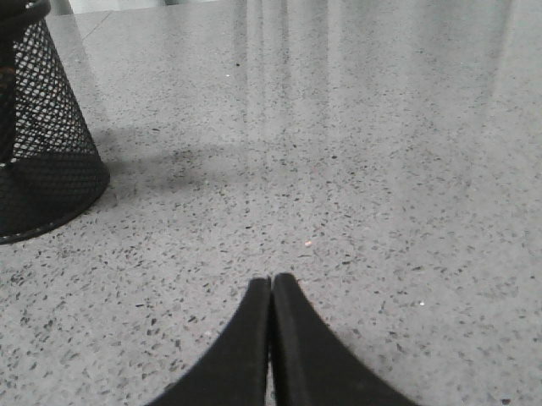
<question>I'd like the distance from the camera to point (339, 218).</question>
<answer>7.8 inches</answer>
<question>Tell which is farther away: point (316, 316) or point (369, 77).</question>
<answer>point (369, 77)</answer>
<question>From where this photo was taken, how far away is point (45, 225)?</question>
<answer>7.9 inches</answer>
